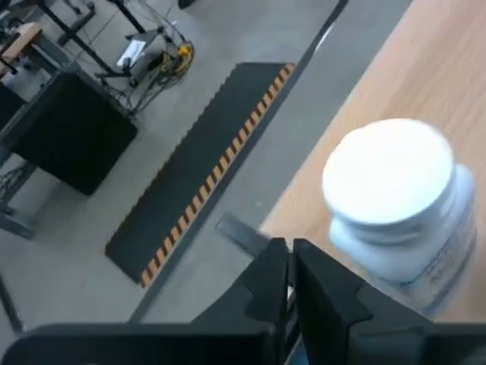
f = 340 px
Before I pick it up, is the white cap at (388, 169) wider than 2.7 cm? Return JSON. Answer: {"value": true}
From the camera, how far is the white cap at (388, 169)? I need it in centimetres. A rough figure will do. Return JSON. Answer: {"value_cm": 10}
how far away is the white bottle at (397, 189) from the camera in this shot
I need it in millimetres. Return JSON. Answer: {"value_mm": 99}
